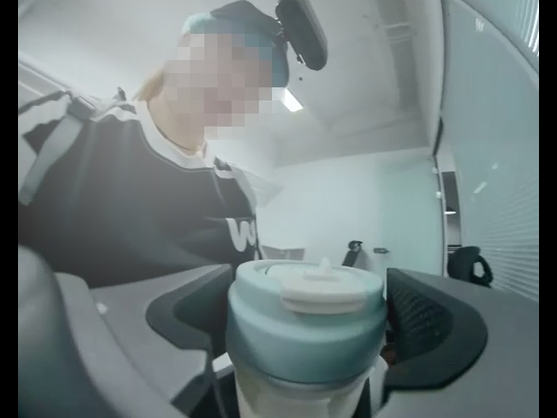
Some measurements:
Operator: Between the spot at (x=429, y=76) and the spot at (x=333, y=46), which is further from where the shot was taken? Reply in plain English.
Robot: The spot at (x=333, y=46) is the farther one.
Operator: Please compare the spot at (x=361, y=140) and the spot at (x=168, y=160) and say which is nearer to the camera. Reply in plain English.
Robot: The spot at (x=168, y=160) is the nearer one.
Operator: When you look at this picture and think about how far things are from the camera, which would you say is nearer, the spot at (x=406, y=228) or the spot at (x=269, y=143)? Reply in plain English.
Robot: It's the spot at (x=406, y=228).
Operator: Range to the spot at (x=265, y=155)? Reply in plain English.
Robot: Estimated at 351 cm.
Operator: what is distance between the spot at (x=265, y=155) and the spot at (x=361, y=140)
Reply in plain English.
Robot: Roughly 202 cm.
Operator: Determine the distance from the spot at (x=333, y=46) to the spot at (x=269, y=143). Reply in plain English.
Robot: ~233 cm
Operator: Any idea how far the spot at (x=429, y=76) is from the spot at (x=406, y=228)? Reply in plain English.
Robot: About 180 cm.
